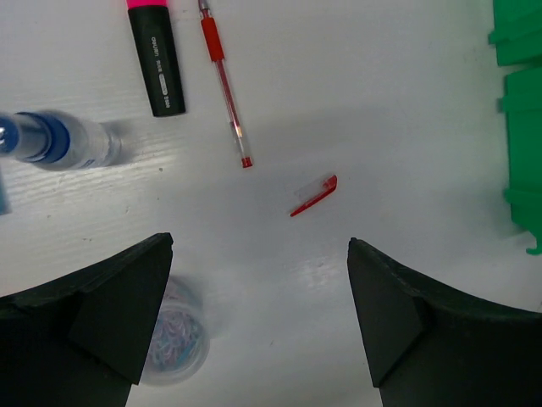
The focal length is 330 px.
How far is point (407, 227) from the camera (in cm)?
31.2
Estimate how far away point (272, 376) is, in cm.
30.1
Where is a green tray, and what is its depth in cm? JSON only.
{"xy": [517, 36], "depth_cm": 27.6}
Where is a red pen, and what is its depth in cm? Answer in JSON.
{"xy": [207, 21], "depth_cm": 24.1}
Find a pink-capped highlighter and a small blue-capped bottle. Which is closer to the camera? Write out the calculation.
Pink-capped highlighter: pixel (149, 14), depth ~ 22.6 cm
Small blue-capped bottle: pixel (53, 140), depth ~ 14.6 cm
Comparison: 14.6 < 22.6
Closer to the camera: small blue-capped bottle
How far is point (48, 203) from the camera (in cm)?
24.1
